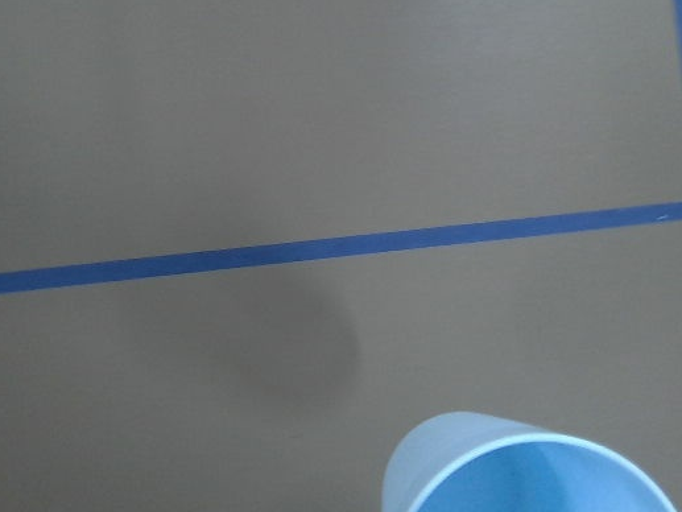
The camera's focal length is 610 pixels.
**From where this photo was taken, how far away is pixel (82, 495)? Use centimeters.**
29.7 centimeters

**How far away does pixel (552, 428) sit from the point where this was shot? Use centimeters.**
32.2 centimeters

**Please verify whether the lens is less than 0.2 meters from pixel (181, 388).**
no

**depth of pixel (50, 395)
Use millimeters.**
297 millimeters

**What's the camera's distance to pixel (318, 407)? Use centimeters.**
31.0 centimeters

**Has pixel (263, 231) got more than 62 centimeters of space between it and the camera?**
no

